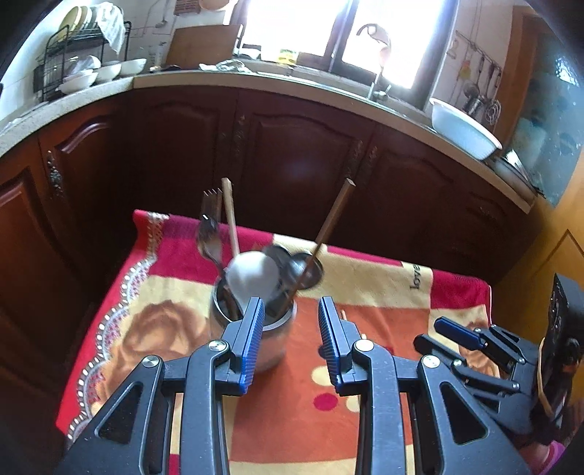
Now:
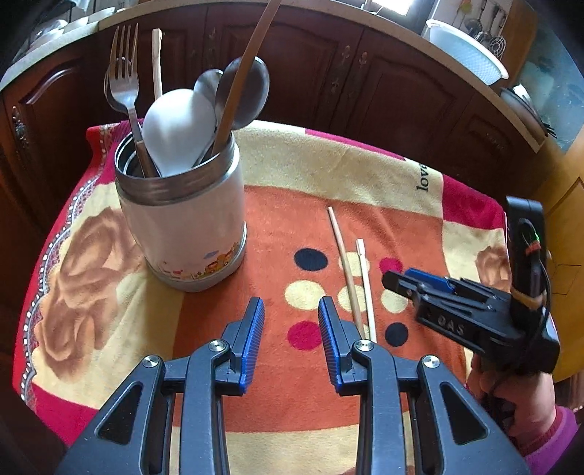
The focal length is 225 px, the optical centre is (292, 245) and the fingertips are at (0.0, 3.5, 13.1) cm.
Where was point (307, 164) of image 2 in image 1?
[328, 277]
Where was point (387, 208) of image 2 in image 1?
[385, 307]
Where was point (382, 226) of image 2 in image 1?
[380, 322]
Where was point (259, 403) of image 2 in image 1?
[293, 443]
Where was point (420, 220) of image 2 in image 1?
[411, 313]
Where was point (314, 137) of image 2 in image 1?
[334, 255]
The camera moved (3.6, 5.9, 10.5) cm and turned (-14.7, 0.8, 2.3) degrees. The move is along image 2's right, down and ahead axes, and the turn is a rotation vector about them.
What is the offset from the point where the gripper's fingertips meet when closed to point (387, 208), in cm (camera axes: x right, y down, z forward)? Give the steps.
Match in image 1: (385, 307)
Lens distortion: too large to triangulate
Depth by eye ≈ 29.0 cm
Right of the camera ≈ 13.2 cm
Down from the camera ≈ -5.2 cm
From the fingertips = (right, down, depth) - fingertips = (13.2, -5.2, 29.0) - (0.0, 3.5, 13.1) = (13.2, -8.7, 15.9) cm
Would closing now pinch that exact spot? no
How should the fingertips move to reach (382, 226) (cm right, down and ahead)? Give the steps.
Match in image 1: (380, 322)
Lens distortion: too large to triangulate
Depth by eye ≈ 27.9 cm
Right of the camera ≈ 11.9 cm
Down from the camera ≈ -2.5 cm
From the fingertips = (right, down, depth) - fingertips = (11.9, -2.5, 27.9) - (0.0, 3.5, 13.1) = (11.9, -6.0, 14.8) cm
Would closing now pinch that exact spot? no
